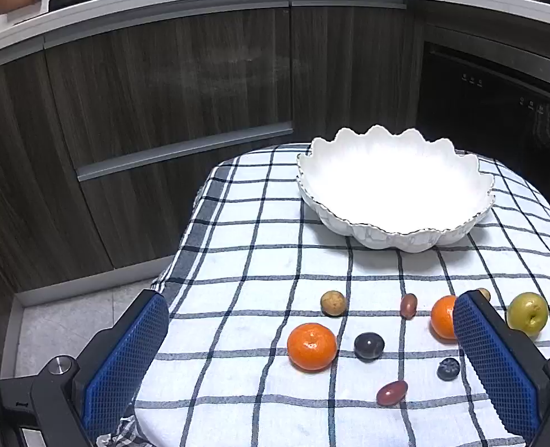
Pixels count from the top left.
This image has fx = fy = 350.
**From where the camera stands, is the green apple located at (527, 314) or the white scalloped bowl located at (394, 189) closer?**
the green apple

**Distance of the blueberry located at (448, 369) from the lens?**
269 millimetres

**What is the distance between the camera and the dark plum located at (368, 345)?**
295 millimetres

**Depth-wise, the spot at pixel (160, 226) or the spot at pixel (461, 204): which comes first?**
the spot at pixel (461, 204)

